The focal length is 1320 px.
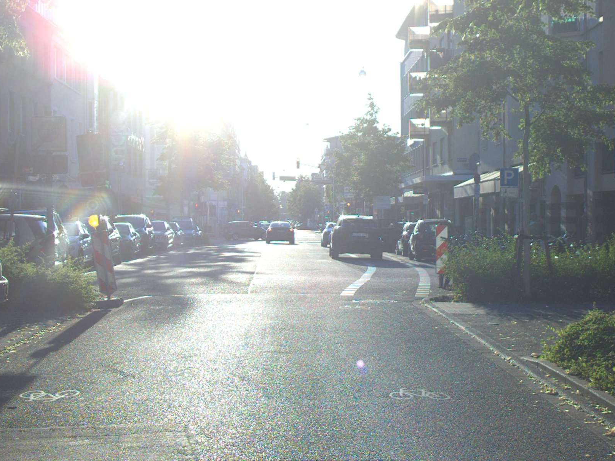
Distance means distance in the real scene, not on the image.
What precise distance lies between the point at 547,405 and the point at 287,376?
2.70 meters

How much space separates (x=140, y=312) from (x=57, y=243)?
105 inches

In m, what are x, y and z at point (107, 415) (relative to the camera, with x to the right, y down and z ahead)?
(-1.53, 1.40, 10.02)

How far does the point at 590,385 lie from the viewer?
11030 mm

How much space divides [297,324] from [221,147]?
59930mm

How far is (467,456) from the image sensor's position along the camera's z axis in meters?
8.35

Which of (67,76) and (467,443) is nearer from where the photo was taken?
(467,443)

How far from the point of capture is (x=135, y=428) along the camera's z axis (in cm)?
941

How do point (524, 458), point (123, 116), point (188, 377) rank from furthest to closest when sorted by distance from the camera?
point (123, 116)
point (188, 377)
point (524, 458)

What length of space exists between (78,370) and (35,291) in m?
8.07

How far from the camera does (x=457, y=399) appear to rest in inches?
426

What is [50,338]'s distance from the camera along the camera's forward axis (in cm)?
1646

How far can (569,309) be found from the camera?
2101 centimetres

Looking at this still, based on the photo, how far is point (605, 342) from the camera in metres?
12.1

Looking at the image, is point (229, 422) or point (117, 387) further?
point (117, 387)

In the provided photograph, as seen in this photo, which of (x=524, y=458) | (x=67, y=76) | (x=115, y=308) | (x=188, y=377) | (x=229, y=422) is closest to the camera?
(x=524, y=458)

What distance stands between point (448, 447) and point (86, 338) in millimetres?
8498

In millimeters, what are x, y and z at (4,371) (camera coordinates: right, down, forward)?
(-2992, 1387, 12994)

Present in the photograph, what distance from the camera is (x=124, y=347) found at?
15178 millimetres

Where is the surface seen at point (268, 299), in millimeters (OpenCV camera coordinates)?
(-674, 1189, 22959)

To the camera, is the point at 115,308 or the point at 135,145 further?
the point at 135,145

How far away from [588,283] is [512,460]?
1530 centimetres

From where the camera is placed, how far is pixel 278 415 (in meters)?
10.0
